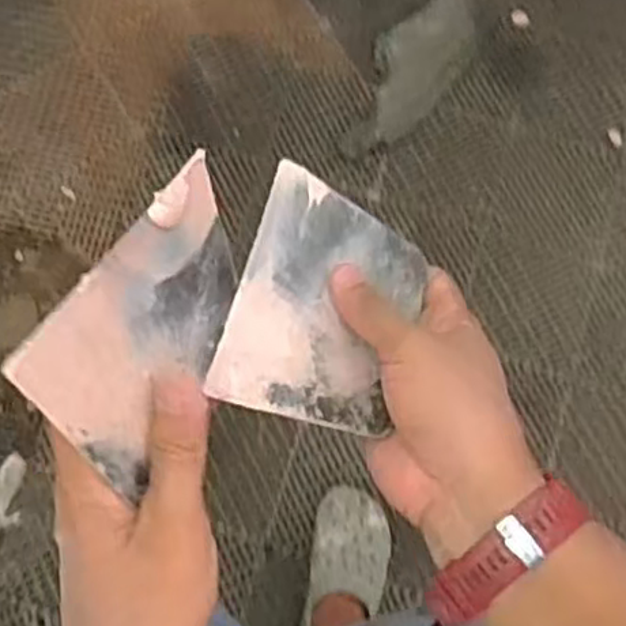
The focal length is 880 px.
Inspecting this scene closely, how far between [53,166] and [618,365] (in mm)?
1040

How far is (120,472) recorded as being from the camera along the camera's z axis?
366mm

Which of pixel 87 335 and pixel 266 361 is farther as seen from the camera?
pixel 266 361

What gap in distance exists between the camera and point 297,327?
451 millimetres

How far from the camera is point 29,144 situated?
156.0cm

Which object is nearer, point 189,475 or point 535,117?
point 189,475

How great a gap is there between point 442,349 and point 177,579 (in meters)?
0.158

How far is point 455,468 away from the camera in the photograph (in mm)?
402

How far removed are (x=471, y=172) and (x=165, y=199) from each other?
122.8cm

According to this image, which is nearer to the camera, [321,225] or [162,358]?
[162,358]

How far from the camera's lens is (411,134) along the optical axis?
153.7 centimetres

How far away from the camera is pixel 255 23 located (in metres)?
1.598

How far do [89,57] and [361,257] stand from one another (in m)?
1.281

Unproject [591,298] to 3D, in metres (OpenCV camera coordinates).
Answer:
(0.477, -0.027, 1.535)

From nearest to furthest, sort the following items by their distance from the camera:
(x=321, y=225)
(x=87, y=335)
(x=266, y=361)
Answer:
(x=87, y=335) → (x=266, y=361) → (x=321, y=225)

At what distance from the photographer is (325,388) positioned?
17.42 inches

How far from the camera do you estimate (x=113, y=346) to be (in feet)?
1.161

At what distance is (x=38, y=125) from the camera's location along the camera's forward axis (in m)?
1.569

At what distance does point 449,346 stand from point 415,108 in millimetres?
1176

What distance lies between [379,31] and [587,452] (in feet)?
2.705

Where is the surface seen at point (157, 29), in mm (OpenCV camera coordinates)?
(-291, -529, 1592)

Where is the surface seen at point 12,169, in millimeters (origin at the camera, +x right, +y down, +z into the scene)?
(-541, -258, 1552)

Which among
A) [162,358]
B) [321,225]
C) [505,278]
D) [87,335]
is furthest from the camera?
[505,278]
